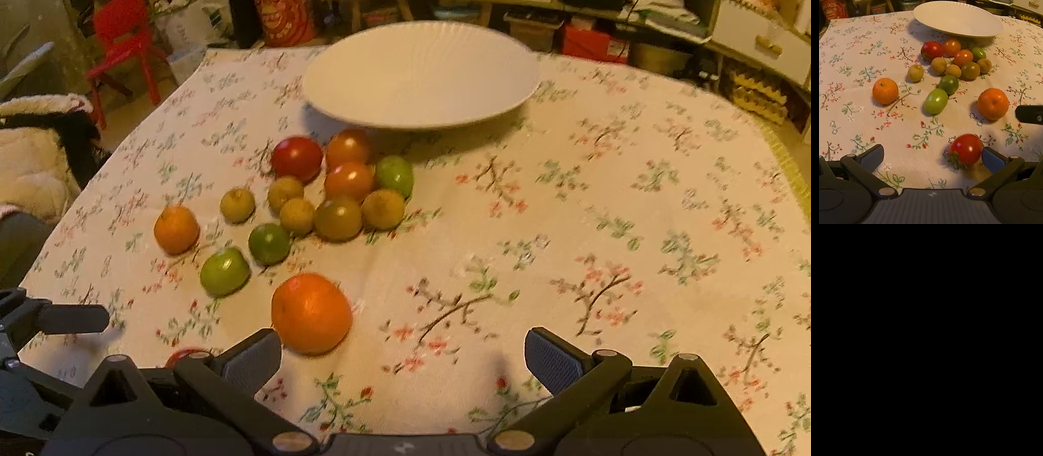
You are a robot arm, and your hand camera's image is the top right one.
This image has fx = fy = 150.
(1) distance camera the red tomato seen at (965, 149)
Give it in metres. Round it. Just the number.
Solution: 0.14
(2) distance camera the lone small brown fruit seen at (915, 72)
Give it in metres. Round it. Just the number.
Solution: 0.22
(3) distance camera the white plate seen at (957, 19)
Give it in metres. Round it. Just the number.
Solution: 0.34
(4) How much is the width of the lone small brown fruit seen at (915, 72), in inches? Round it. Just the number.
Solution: 1
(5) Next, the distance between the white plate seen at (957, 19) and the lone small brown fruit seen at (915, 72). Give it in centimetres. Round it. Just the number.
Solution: 24
